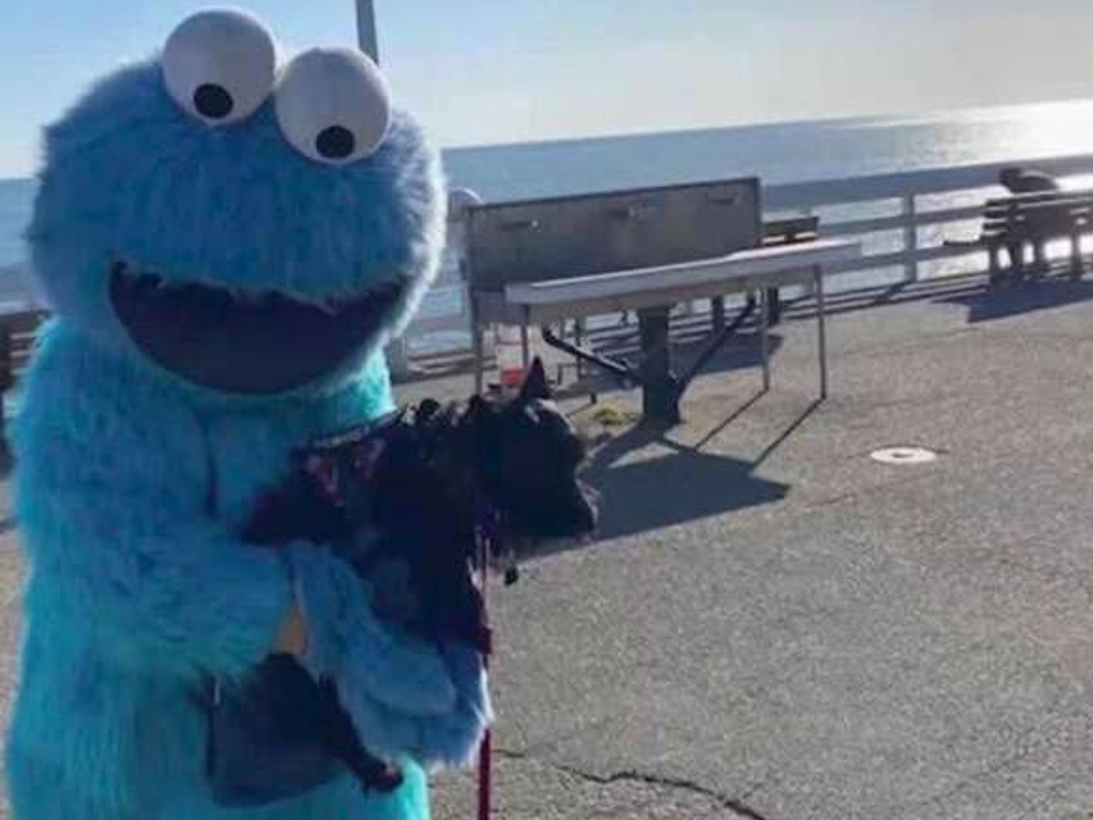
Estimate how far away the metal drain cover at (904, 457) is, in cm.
847.7
